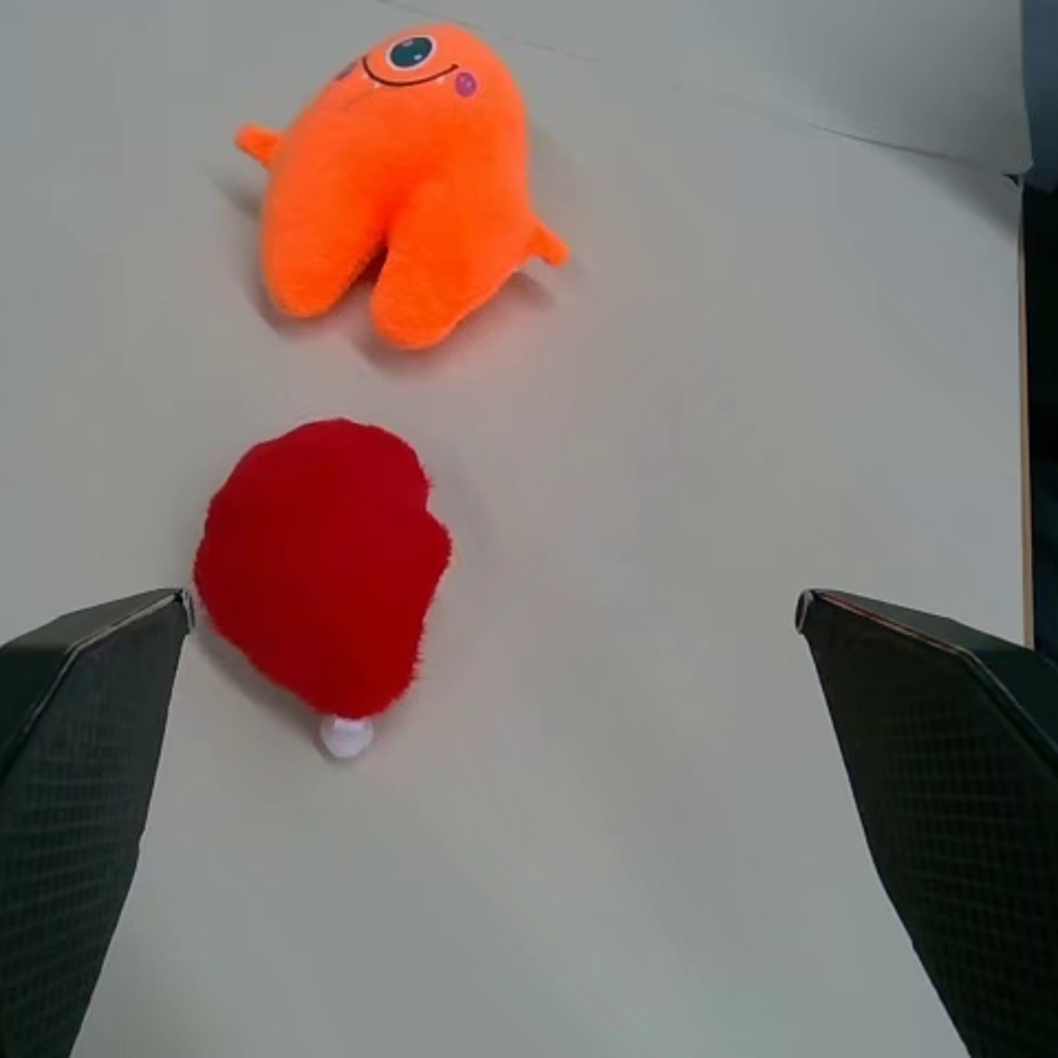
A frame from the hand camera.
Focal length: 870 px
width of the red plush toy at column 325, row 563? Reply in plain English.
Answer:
0.065 m wide.
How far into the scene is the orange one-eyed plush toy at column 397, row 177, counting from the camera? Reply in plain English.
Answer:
I'd estimate 0.273 m.
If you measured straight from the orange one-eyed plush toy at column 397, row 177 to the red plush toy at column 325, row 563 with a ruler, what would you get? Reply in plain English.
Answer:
Straight line: 0.134 m.
